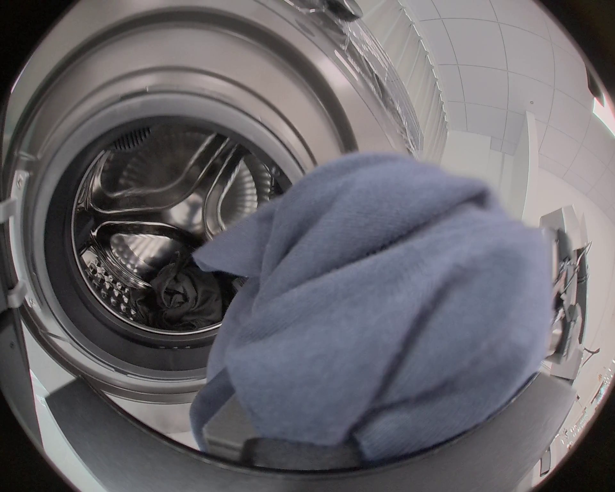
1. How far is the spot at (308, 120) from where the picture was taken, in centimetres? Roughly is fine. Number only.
13
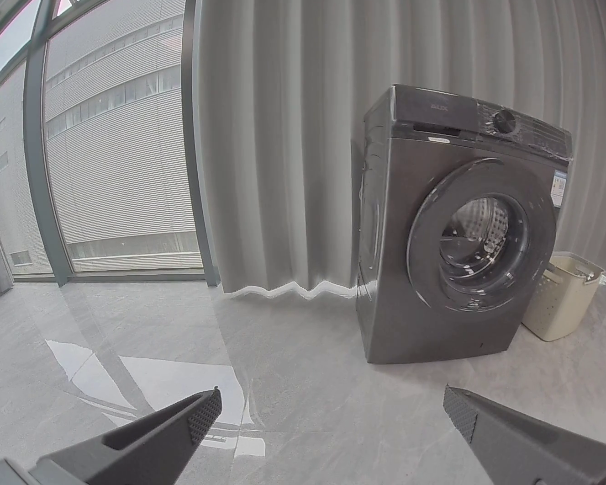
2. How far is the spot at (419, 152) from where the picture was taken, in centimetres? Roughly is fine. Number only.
49
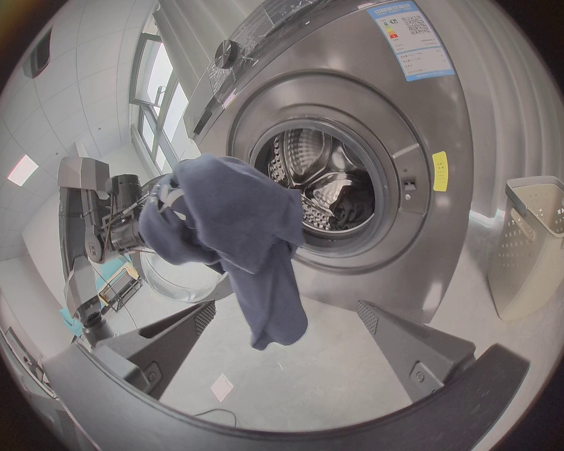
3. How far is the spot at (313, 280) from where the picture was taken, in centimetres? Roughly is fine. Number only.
49
